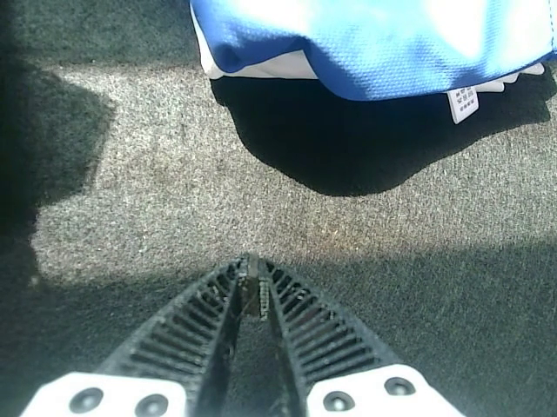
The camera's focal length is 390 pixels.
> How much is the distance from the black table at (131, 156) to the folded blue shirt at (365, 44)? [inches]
3.9 inches
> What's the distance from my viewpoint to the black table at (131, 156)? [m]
0.161 metres
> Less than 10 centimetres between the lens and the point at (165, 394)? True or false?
true
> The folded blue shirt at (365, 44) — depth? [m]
0.134 metres
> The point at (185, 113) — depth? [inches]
6.7 inches
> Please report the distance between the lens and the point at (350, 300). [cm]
16.5 centimetres
